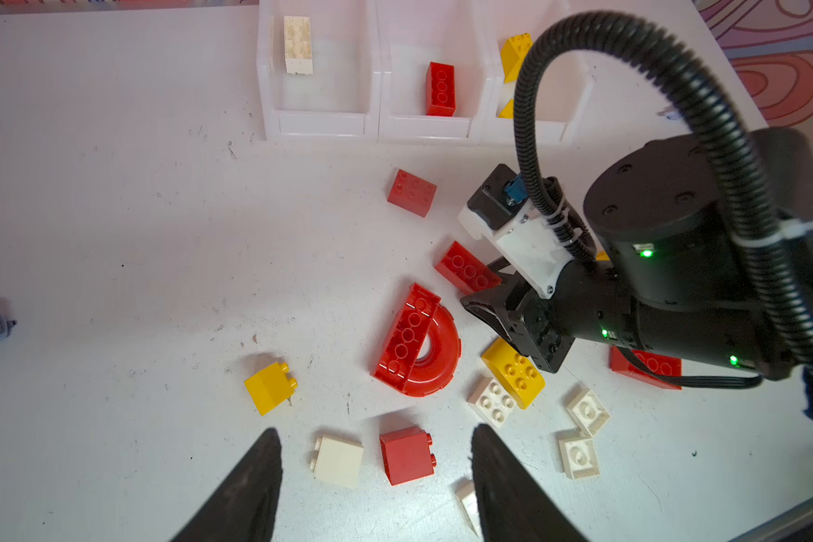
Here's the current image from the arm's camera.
camera to the small red brick distance pls
No need to be exact. Answer in a sentence.
The small red brick appears at a camera distance of 268 mm.
For the small red brick, what's the left/right correction for the gripper? No need to be exact. Answer in a sentence.
The left/right gap between the gripper fingers and the small red brick measures 31 mm right.
